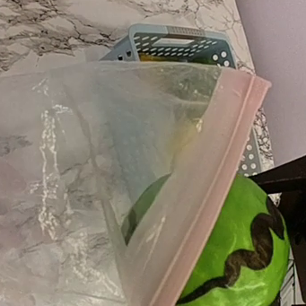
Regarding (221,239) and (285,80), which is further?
(285,80)

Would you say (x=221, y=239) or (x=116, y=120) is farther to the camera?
(x=116, y=120)

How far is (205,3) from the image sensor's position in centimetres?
57.0

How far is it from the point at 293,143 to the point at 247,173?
0.939 ft

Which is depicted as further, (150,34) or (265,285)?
(150,34)

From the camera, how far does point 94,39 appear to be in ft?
1.192

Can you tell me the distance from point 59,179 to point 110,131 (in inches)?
2.83

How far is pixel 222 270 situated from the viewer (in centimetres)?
9.7

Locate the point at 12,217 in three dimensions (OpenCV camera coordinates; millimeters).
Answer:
(-125, 58, 247)

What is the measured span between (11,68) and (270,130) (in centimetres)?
61.3

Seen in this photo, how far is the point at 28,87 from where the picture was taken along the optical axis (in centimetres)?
28.8

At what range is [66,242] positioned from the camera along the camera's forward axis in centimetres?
27.8

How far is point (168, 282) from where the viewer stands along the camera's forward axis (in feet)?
0.257

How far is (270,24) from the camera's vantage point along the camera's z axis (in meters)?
0.663

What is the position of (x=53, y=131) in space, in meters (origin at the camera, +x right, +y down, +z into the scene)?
(-0.097, -0.021, 0.283)

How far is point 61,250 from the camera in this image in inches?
10.84

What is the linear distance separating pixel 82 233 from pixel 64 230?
1.9 centimetres
